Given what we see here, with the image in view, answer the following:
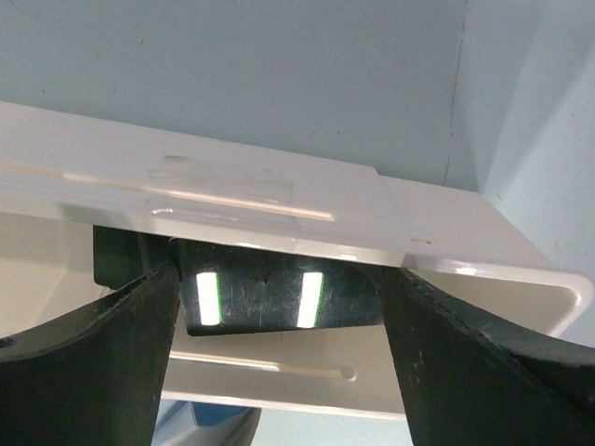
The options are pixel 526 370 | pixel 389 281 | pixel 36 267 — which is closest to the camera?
pixel 526 370

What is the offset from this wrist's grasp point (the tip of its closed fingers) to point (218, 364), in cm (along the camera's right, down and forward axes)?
(-2.8, 4.4, 2.4)

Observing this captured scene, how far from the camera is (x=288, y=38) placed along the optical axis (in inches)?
5.55

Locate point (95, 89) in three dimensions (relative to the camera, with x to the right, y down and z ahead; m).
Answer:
(-0.076, -0.050, 0.146)

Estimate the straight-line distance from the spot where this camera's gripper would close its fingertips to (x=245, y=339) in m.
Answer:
0.05

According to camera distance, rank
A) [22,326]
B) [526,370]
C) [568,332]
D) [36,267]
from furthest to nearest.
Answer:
1. [568,332]
2. [36,267]
3. [22,326]
4. [526,370]

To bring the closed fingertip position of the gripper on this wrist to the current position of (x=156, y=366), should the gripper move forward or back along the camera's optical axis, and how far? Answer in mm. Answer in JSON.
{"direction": "back", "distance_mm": 29}

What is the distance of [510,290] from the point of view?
16.1 centimetres

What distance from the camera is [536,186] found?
185 millimetres

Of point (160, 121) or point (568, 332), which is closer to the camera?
point (160, 121)

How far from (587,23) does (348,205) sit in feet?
0.35

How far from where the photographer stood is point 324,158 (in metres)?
0.17

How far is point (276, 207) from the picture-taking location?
0.413 ft

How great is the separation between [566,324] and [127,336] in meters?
0.15

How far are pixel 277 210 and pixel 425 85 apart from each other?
0.08 m

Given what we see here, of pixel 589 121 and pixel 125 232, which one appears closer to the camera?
pixel 125 232

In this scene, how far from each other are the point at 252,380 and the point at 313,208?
0.09 meters

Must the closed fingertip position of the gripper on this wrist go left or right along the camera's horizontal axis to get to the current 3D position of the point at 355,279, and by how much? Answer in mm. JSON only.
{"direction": "right", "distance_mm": 29}

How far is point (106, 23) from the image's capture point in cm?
13.4

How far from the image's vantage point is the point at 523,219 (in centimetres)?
19.7

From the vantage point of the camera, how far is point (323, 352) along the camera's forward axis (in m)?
0.19

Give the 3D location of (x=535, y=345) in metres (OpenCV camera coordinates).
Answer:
(0.044, 0.023, 0.075)

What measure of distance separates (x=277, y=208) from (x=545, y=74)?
0.12 metres

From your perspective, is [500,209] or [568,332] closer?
[500,209]

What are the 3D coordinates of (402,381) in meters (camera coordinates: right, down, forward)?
(0.032, 0.049, 0.125)

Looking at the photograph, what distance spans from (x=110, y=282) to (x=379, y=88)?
131mm

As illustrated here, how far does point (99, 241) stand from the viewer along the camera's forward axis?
14.5cm
